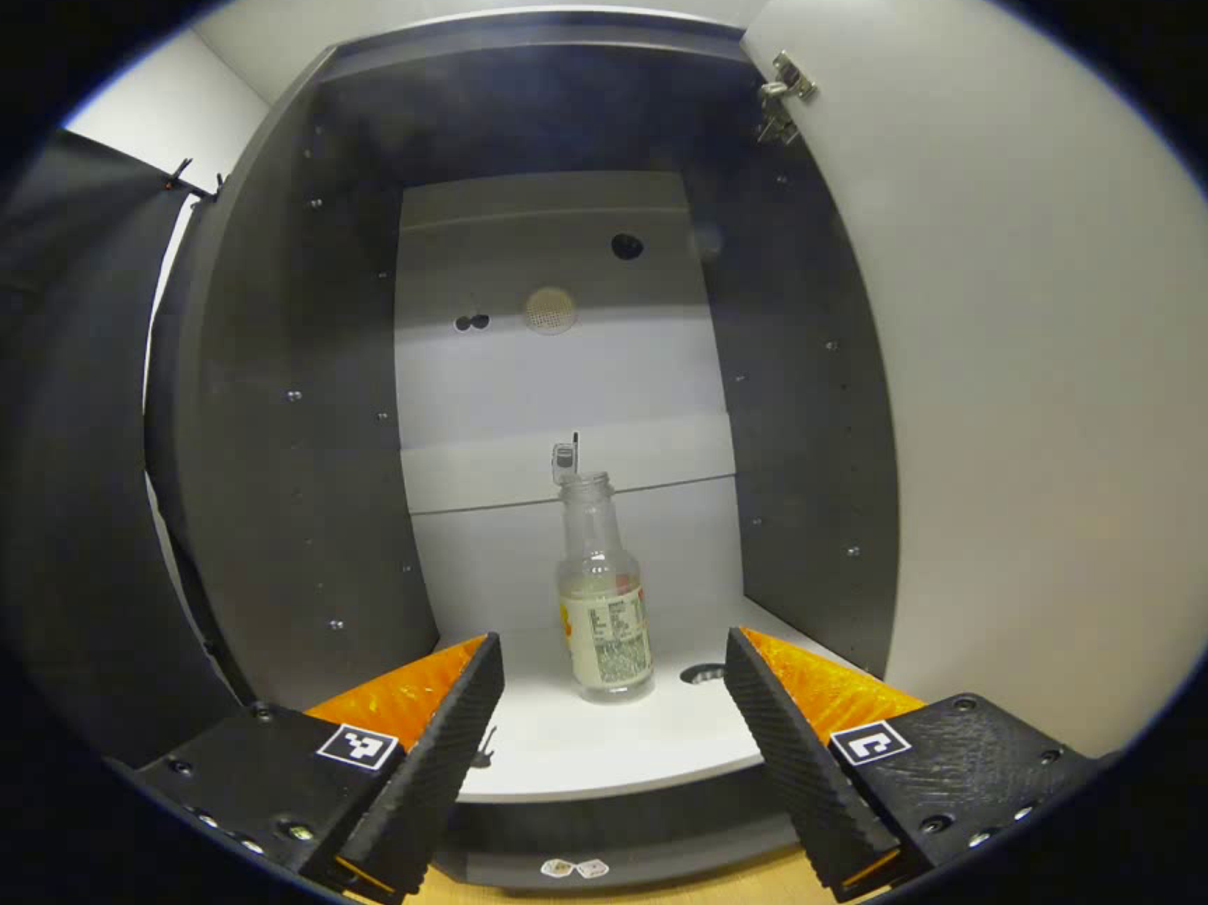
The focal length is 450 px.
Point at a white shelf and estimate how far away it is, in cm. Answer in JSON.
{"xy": [599, 753], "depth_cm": 21.1}
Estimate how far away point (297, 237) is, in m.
0.203
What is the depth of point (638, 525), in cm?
42.7
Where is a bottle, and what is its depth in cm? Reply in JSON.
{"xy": [602, 592], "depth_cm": 28.0}
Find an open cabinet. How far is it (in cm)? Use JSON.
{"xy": [291, 396], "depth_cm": 21.4}
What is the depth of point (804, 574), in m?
0.328
